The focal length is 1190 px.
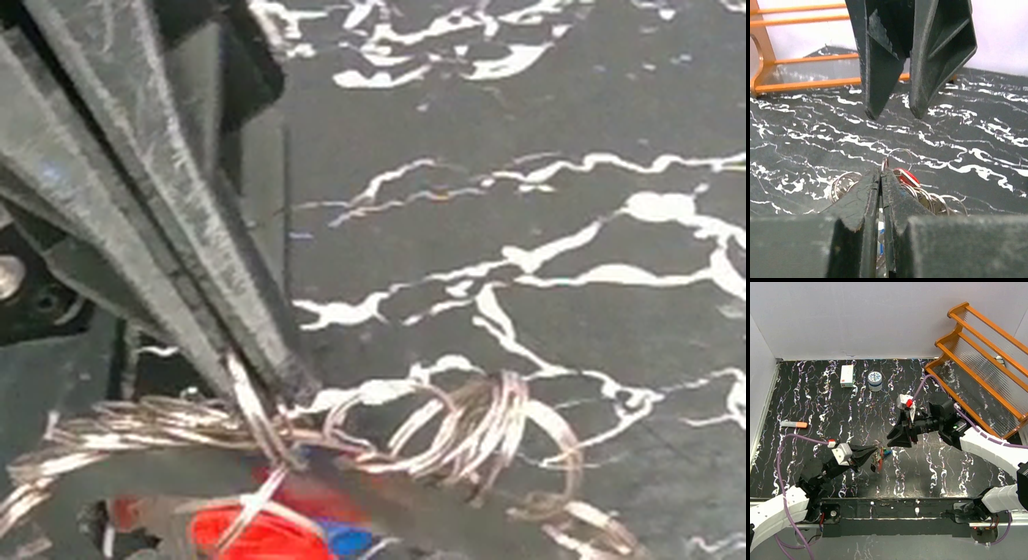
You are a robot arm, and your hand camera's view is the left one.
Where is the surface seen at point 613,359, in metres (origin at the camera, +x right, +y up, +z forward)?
(0.075, -0.025, 0.370)

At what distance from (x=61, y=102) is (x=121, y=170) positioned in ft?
0.044

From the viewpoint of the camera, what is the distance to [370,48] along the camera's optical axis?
18.57 inches

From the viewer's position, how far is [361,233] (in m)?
0.423

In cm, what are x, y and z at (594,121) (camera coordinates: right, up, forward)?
(7.7, 5.4, 42.4)

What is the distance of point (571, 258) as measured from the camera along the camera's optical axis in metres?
0.394

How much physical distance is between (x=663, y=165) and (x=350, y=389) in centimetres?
12.8

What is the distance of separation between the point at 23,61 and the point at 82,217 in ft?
0.082

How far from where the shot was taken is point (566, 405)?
365 millimetres

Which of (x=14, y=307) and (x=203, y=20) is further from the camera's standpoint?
(x=14, y=307)

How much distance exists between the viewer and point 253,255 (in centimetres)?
18.3

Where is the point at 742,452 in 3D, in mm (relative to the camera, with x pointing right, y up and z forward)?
(107, -50, 342)

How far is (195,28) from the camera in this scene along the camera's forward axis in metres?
0.223

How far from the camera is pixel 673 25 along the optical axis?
0.438 metres

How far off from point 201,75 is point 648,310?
204mm

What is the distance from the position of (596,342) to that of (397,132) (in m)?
0.119

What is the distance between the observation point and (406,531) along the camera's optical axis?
0.200 metres

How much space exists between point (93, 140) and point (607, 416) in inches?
8.59

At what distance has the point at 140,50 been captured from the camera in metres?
0.182
